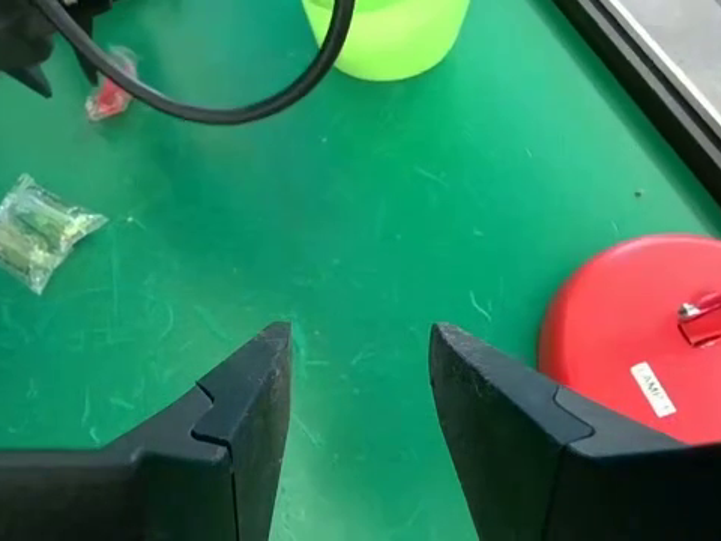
Input: How far into the scene is the table located at (359, 361), counting from the camera?
Output: Around 29.2 cm.
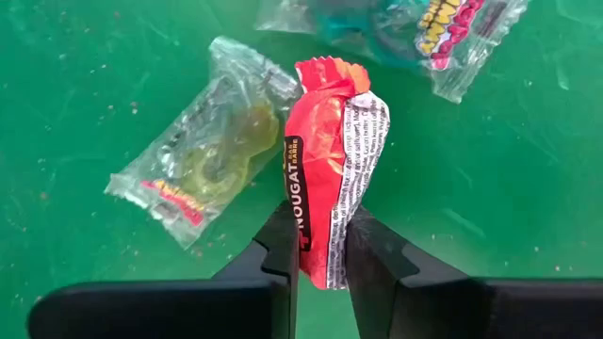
Input: How far into the scene is the orange nougat sweet located at (332, 161), counting from the camera?
Output: Around 8.2 cm.
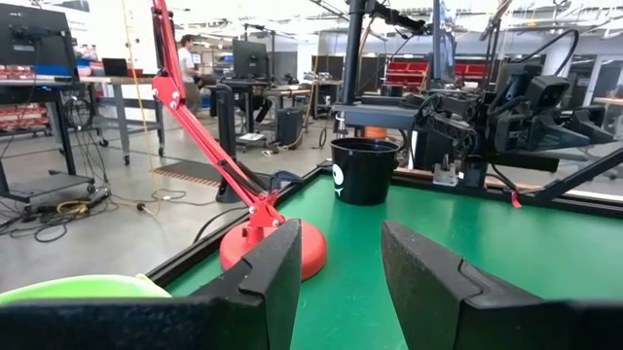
Input: How far into the scene is the lime-green cup located at (79, 288), counting from the camera?
Output: Around 19.9 cm.
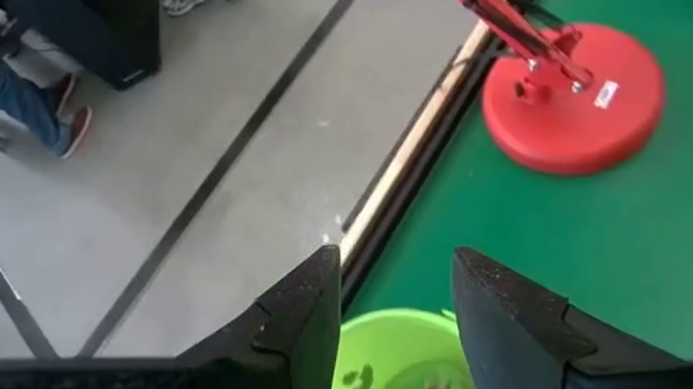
Input: How far into the scene is the lime-green cup located at (386, 378), counting from the camera?
Output: Around 36.0 cm.
